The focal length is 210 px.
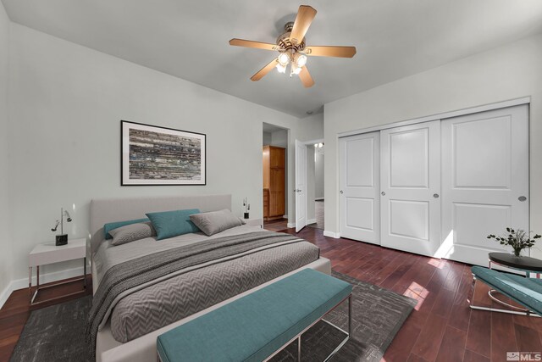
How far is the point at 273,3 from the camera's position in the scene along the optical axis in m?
1.88

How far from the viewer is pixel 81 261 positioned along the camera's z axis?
253 centimetres

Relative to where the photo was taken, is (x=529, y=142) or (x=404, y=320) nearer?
(x=404, y=320)

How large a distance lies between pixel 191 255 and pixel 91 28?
8.72 ft

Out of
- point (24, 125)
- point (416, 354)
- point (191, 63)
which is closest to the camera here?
point (416, 354)

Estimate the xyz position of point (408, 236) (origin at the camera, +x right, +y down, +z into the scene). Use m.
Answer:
(2.22, 0.90, 3.32)

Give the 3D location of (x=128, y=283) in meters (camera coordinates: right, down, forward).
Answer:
(-0.89, 0.64, 1.29)

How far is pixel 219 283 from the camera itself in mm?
1404

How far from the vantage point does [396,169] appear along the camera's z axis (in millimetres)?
3443

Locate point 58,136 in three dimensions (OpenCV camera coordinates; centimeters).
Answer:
(-245, -52, 238)

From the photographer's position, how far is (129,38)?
238cm

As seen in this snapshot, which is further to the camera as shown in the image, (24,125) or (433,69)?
(433,69)

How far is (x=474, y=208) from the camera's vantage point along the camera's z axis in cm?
275

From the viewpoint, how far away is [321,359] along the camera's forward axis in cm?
135

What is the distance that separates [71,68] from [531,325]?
5153mm

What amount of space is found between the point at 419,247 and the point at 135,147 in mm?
4462

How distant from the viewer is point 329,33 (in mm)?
2254

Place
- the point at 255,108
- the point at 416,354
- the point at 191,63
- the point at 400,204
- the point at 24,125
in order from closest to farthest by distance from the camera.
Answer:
the point at 416,354 < the point at 24,125 < the point at 191,63 < the point at 400,204 < the point at 255,108

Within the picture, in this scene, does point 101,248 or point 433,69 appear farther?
point 433,69

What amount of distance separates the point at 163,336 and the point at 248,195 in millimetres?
3269

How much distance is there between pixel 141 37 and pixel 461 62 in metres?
4.09

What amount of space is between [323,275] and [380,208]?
256 centimetres

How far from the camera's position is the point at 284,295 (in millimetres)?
1316
